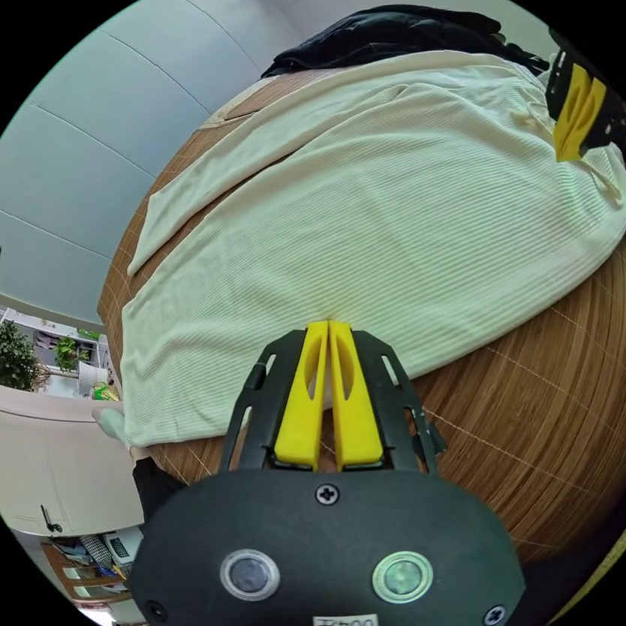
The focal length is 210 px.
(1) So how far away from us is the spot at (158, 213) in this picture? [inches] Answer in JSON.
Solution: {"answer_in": 21}
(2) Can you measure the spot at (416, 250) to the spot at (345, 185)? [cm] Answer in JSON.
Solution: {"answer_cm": 12}
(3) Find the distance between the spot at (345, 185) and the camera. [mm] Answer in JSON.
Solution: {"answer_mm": 235}
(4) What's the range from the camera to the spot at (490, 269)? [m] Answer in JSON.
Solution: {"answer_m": 0.15}
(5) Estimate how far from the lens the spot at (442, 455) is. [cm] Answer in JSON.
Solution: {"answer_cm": 14}
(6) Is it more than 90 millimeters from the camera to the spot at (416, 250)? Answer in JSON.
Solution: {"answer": true}
